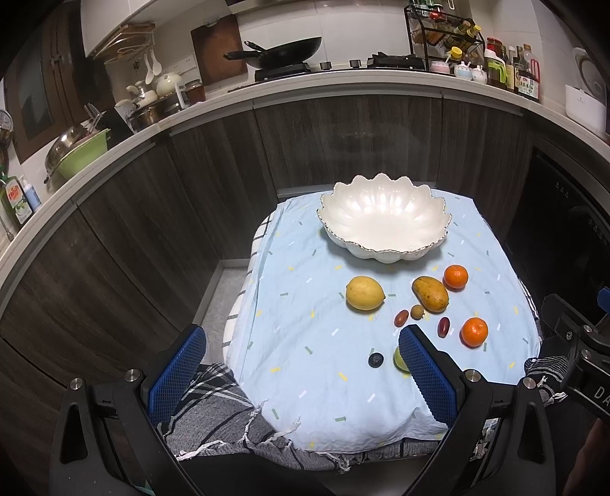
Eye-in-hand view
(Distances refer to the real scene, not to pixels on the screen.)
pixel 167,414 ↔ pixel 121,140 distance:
1399 millimeters
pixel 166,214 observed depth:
756 millimeters
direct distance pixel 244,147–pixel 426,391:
807 millimeters
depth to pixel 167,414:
62 millimeters
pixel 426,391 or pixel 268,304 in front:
Pixel 426,391
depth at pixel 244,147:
711 millimeters
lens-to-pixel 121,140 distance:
855 millimeters
